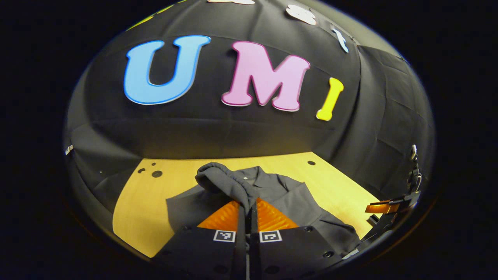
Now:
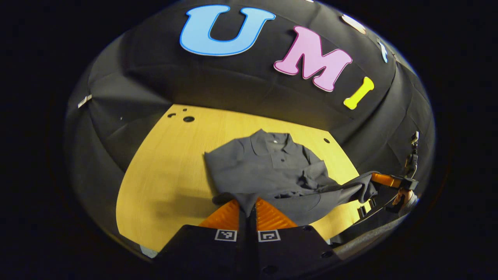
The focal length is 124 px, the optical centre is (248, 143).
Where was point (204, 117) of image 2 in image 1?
[172, 169]
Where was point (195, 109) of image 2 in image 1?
[163, 162]
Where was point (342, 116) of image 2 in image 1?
[322, 131]
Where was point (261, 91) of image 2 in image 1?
[219, 132]
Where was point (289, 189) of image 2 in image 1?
hidden
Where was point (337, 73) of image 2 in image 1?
[297, 85]
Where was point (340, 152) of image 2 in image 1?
[329, 169]
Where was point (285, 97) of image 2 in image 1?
[248, 132]
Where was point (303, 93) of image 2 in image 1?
[266, 122]
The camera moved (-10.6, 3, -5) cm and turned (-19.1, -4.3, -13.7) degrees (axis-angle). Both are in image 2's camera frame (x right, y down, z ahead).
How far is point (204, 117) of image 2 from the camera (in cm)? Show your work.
Match in image 1: (172, 169)
Lens distortion: too large to triangulate
Estimated depth ~ 61.4 cm
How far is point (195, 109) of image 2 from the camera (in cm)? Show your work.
Match in image 1: (163, 162)
Lens distortion: too large to triangulate
Estimated depth ~ 65.7 cm
